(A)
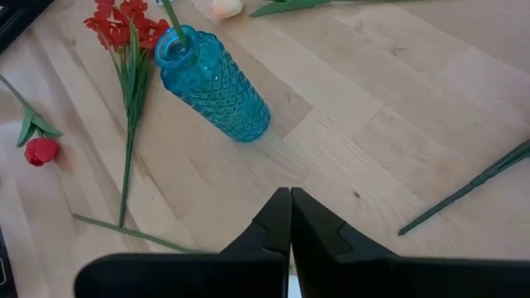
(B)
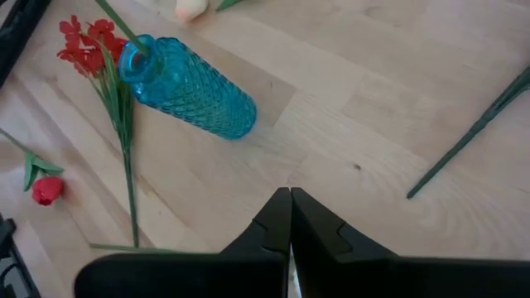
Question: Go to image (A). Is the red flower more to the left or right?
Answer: left

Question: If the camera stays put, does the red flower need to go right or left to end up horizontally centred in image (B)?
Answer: right

